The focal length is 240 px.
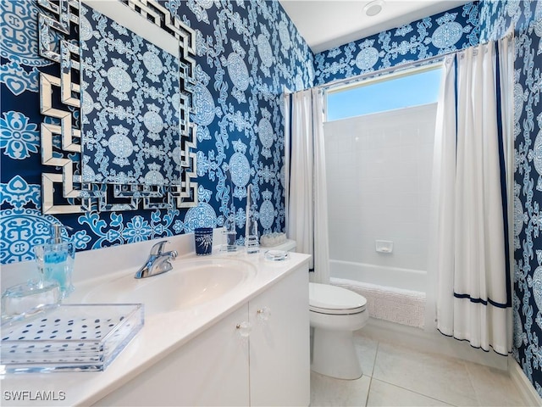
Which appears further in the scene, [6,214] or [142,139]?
[142,139]

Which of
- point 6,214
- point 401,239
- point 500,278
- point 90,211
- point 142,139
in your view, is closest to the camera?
point 6,214

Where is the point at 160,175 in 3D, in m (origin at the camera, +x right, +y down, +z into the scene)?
(-0.51, -0.13, 1.09)

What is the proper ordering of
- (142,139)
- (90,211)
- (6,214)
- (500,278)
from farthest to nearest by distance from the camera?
(500,278) → (142,139) → (90,211) → (6,214)

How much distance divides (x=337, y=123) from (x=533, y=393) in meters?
2.41

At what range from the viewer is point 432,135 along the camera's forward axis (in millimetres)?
2232

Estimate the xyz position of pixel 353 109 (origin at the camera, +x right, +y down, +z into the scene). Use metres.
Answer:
(0.90, -1.02, 2.58)

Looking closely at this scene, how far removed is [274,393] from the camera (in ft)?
2.90

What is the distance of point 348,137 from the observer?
2594 mm

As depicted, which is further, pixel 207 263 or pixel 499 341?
pixel 499 341

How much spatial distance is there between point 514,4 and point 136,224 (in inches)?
93.1

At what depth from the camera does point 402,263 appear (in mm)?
2367

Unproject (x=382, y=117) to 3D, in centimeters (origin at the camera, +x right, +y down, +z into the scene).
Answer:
(114, -88, 243)

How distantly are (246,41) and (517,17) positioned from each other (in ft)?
5.23

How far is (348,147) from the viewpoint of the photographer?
260 centimetres

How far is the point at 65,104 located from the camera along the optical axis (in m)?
0.79

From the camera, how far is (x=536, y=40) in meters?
1.14

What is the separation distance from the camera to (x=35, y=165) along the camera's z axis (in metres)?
0.73

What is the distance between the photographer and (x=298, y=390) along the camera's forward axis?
108 centimetres

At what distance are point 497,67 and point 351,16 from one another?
133 centimetres

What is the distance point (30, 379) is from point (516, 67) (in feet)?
7.44

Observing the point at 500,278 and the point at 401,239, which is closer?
the point at 500,278

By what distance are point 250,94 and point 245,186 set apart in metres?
0.66
